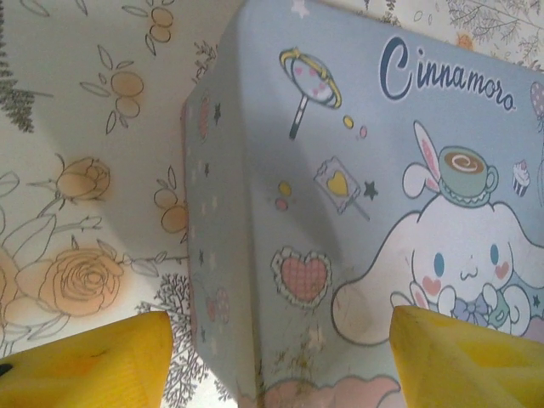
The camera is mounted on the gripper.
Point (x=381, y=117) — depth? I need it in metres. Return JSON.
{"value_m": 0.105}
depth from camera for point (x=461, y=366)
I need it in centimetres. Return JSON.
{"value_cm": 6.0}
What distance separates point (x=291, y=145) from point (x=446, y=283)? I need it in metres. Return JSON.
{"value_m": 0.076}
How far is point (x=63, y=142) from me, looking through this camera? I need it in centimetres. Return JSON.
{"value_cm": 12.9}
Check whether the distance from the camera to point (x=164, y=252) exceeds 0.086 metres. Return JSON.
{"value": true}
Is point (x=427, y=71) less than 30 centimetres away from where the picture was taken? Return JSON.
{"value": true}
